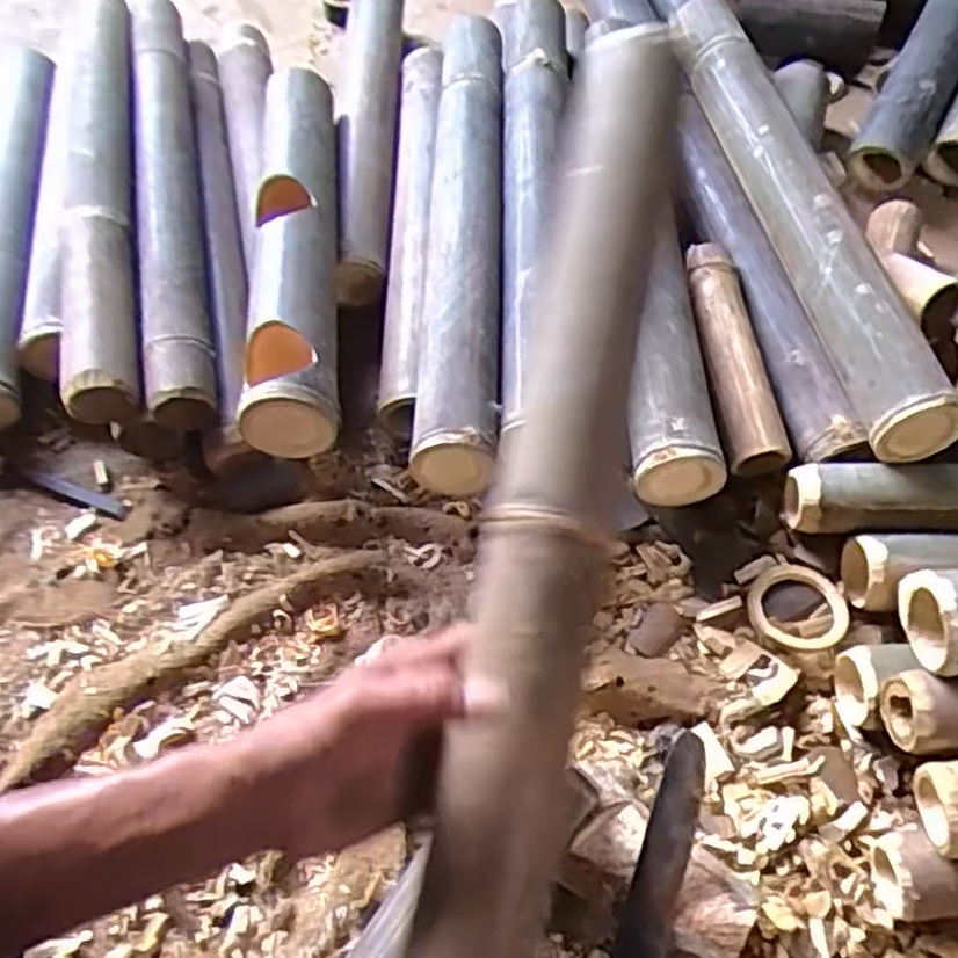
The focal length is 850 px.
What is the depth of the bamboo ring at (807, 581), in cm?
71.3
